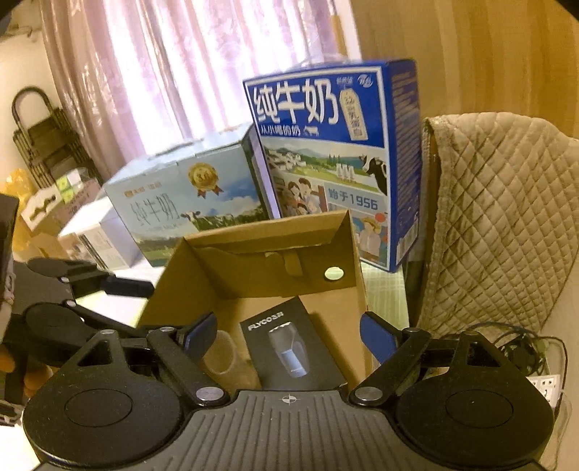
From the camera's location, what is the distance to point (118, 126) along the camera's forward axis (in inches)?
51.09

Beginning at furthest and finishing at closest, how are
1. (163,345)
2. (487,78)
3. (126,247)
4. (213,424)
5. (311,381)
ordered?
1. (126,247)
2. (487,78)
3. (311,381)
4. (163,345)
5. (213,424)

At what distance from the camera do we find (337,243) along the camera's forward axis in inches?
12.36

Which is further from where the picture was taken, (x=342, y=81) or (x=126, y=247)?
(x=126, y=247)

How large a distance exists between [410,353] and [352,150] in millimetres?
265

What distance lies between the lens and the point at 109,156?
1.444 meters

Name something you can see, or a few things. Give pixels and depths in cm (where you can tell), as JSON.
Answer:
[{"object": "quilted cover", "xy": [499, 217], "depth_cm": 35.0}, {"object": "clear plastic cup", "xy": [221, 351]}, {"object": "open cardboard box", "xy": [268, 232], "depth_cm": 31.0}, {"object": "power strip", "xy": [543, 384]}, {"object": "black FLYCO shaver box", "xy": [286, 348], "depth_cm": 27.3}]

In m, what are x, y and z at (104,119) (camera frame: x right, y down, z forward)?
(-1.170, -0.833, 1.273)

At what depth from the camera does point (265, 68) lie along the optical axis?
103.8 cm

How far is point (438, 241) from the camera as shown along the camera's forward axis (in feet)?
1.363

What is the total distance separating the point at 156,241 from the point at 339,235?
344 mm

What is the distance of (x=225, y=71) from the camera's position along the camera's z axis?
1.062 metres

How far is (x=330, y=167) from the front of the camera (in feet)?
1.092

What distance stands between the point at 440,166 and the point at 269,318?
1.048 feet

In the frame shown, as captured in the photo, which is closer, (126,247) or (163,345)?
(163,345)

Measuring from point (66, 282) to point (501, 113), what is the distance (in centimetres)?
58.4

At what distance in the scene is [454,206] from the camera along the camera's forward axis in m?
0.374

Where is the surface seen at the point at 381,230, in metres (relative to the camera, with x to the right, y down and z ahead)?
(0.121, -0.027, 0.337)
